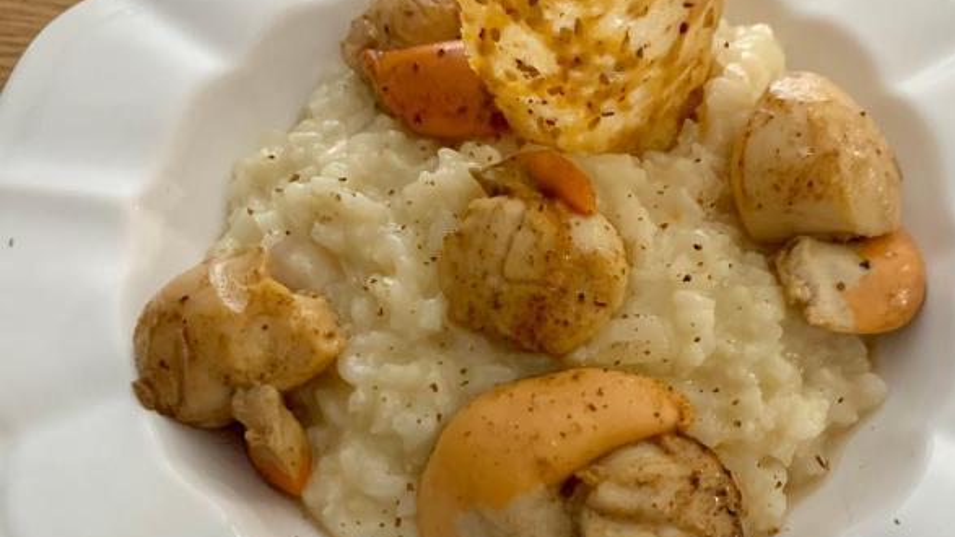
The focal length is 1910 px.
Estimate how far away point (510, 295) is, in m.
0.380
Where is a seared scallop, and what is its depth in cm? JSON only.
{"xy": [527, 477], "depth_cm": 35.8}
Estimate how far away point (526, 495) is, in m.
0.358
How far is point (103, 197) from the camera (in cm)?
39.7
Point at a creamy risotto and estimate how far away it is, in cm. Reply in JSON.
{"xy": [428, 368], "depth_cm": 38.7}
